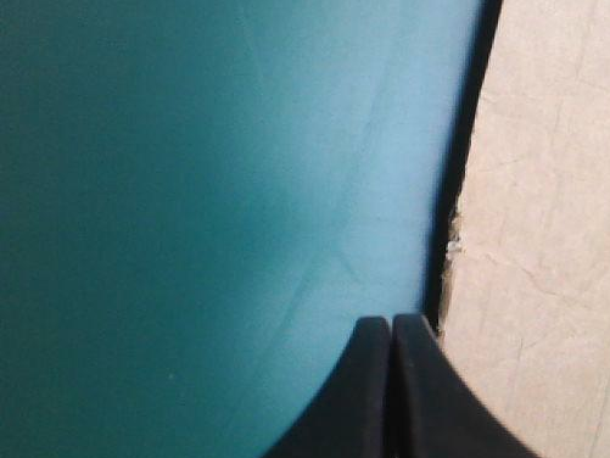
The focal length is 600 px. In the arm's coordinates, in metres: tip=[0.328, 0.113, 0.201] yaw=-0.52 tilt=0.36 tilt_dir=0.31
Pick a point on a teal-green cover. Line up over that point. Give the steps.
Teal-green cover: pixel (184, 183)
Spot straight below the gripper: (311, 253)
Error right in the image ≈ -0.046 m
Error up in the image ≈ 0.030 m
Image right, in the arm's axes = (cos(yaw), sin(yaw)) = (cos(-0.52), sin(-0.52)) = (0.868, -0.497)
Image up, in the arm's axes = (-sin(yaw), cos(yaw)) = (0.497, 0.868)
Move = error right · image right + error up · image up = -0.046 · (0.868, -0.497) + 0.030 · (0.497, 0.868) = (-0.025, 0.049) m
New position = tip + move = (0.328, 0.113) + (-0.025, 0.049) = (0.303, 0.162) m
Distance to move = √((-0.025)² + 0.049²) = 0.055 m
Lined up before the move (within 0.02 m)? 0.055 ≥ 0.02, so no
